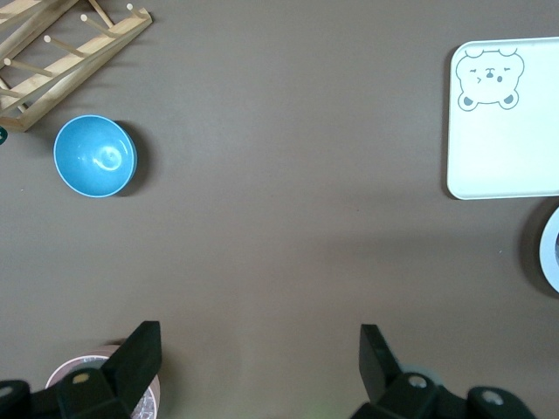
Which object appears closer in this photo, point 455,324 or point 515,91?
point 515,91

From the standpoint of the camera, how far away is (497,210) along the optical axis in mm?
613

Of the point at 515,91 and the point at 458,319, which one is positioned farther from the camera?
the point at 458,319

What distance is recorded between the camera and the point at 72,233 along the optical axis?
0.630 m

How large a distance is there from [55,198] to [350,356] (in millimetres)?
634

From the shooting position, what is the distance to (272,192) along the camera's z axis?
613 mm

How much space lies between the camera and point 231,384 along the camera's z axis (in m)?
0.672

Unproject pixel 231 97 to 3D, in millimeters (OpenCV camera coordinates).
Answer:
(-88, -202, 589)

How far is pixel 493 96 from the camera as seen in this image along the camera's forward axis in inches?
22.83

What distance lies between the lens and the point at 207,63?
58.0 cm

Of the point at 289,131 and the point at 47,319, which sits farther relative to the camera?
the point at 47,319

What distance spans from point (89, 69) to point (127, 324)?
470mm

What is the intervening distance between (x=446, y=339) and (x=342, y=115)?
0.471 metres

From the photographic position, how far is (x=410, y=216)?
2.025ft

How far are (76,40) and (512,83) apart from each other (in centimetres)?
75.4

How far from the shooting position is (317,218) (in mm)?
620

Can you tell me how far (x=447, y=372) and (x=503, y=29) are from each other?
63.3 centimetres

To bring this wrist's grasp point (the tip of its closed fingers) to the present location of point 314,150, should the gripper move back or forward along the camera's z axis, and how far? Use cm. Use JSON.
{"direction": "forward", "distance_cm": 43.7}

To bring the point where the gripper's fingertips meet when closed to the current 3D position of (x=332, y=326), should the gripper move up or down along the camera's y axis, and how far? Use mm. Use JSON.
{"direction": "down", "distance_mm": 155}

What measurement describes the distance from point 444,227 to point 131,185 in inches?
22.72

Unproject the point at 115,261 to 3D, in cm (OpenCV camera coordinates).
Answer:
(-31.5, 9.1, 63.7)

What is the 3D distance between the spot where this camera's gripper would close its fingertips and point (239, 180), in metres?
0.467

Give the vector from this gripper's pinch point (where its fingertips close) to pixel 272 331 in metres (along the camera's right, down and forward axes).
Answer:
(-0.008, 0.166, 0.490)

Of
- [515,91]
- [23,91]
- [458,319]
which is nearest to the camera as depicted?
[23,91]

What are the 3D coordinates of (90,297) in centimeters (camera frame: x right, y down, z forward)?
(-37.0, 16.2, 64.8)

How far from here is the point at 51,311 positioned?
25.73 inches

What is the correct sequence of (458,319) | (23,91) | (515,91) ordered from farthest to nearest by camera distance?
(458,319)
(515,91)
(23,91)
